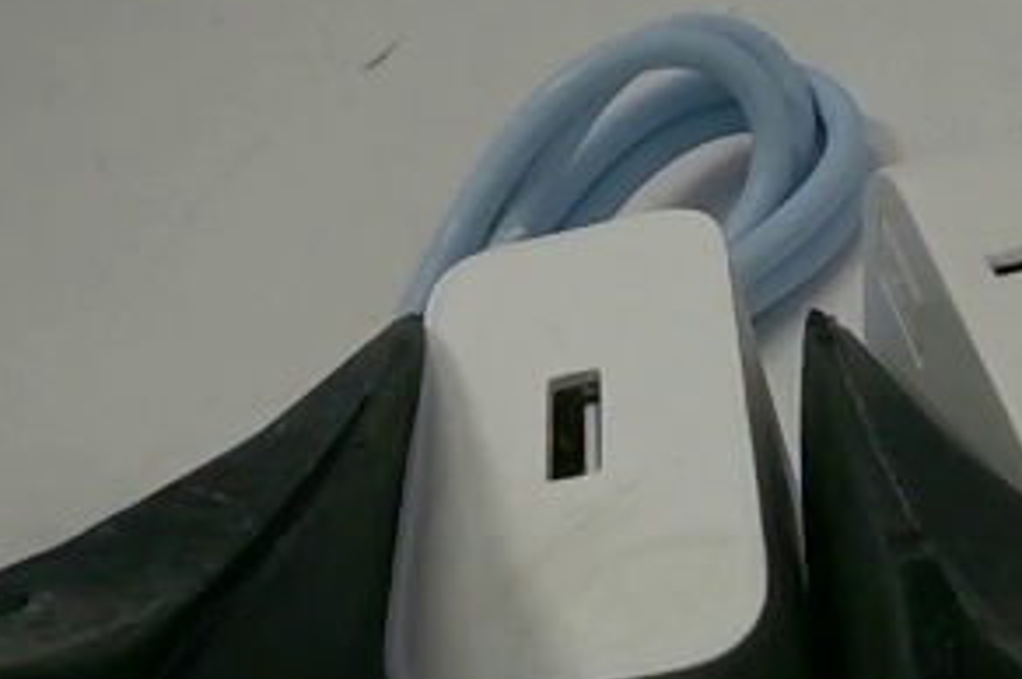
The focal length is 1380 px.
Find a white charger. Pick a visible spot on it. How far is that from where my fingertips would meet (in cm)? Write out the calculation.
Where the fingertips would meet: pixel (622, 363), depth ~ 14.9 cm
White charger: pixel (596, 656), depth ~ 10.8 cm
Ahead = object depth - fingertip depth = 10.8 - 14.9 = -4.1 cm
Right of the fingertips ~ -0.1 cm
Down from the fingertips ~ 1.8 cm
Total distance = sqrt(ahead**2 + right**2 + down**2) = sqrt((-4.1)**2 + (-0.1)**2 + 1.8**2) = 4.5 cm
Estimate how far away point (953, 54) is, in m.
0.29
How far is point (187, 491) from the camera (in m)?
0.10
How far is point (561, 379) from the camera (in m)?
0.13
